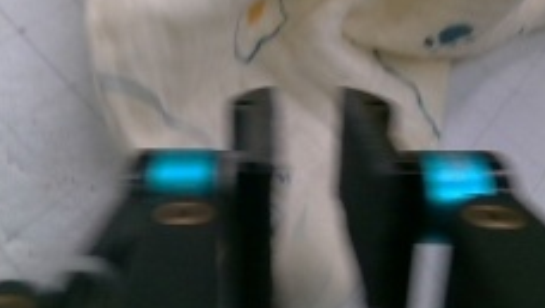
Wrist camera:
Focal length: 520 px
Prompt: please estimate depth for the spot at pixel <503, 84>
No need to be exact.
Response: 0.20 meters.

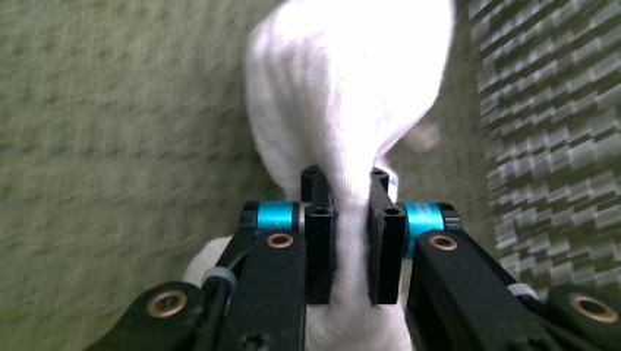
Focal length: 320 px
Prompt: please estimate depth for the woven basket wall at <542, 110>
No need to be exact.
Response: 0.17 meters.

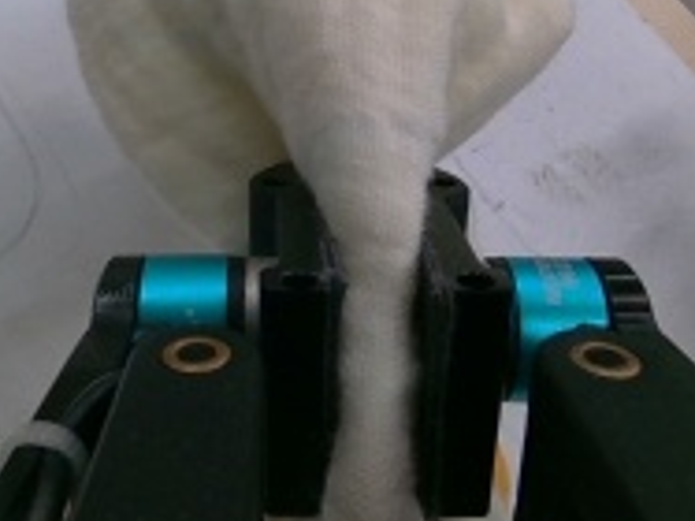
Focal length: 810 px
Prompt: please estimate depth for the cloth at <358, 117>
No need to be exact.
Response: 0.09 meters.

